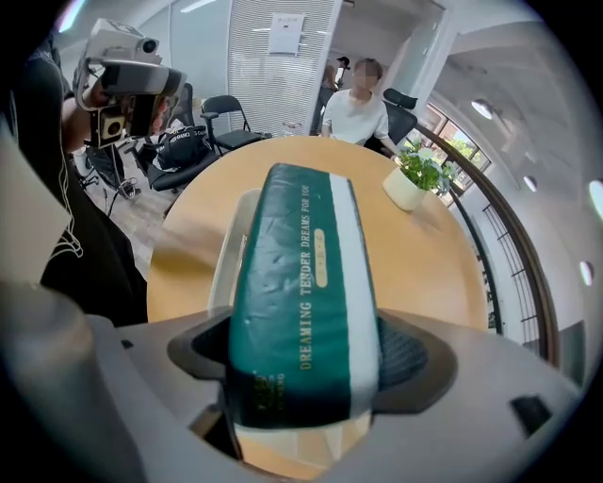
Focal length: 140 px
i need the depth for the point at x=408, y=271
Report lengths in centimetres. 20.7 cm.
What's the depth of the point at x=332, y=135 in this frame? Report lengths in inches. 33.5 in.
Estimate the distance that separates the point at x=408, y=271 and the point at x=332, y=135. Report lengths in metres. 1.005 m.
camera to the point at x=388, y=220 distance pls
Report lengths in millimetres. 263 mm.
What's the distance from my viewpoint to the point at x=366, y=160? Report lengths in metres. 0.407 m.
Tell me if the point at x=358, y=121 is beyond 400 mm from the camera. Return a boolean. True
